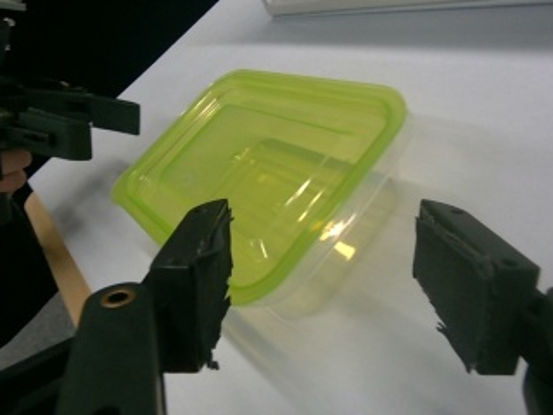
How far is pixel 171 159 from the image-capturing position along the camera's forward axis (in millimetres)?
229

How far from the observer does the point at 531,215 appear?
14.6 centimetres

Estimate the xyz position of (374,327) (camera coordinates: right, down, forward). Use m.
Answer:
(0.041, 0.050, 0.154)

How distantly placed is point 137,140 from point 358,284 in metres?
0.29

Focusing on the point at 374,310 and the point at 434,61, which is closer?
the point at 374,310

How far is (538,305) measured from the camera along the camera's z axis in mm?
64

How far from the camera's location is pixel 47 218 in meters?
0.39

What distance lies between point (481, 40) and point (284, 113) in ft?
0.41

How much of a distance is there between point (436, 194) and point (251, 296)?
10.1 cm

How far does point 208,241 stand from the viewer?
0.277ft

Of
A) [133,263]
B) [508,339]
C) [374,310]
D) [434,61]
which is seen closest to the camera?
[508,339]

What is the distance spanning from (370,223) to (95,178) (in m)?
0.30

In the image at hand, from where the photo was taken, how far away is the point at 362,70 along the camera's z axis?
0.860ft

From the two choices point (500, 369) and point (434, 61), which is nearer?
point (500, 369)

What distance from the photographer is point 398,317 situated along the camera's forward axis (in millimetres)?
151

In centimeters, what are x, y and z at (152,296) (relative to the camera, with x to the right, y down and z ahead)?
(-2.4, 1.7, 7.4)

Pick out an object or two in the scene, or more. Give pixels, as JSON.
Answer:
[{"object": "box", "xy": [272, 173]}]

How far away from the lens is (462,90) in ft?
0.67
